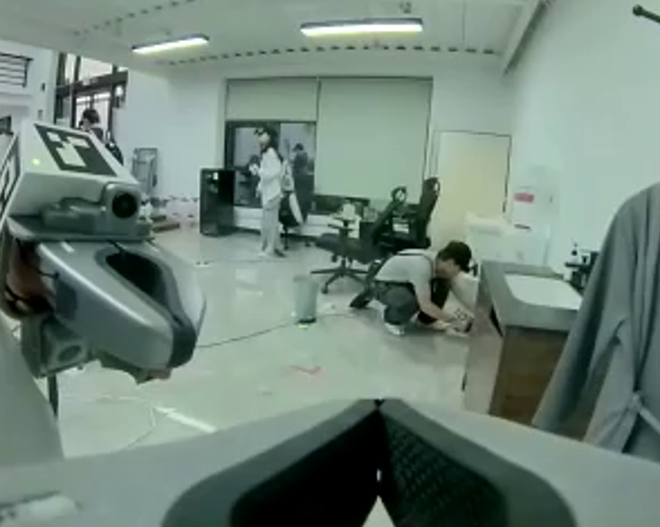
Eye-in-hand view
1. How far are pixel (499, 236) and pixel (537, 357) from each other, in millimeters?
1443mm
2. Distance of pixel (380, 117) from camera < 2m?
no
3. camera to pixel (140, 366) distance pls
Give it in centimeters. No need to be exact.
15cm
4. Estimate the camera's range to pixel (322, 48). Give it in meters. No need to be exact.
4.08m
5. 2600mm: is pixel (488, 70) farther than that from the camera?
yes
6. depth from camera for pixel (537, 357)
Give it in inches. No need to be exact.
35in
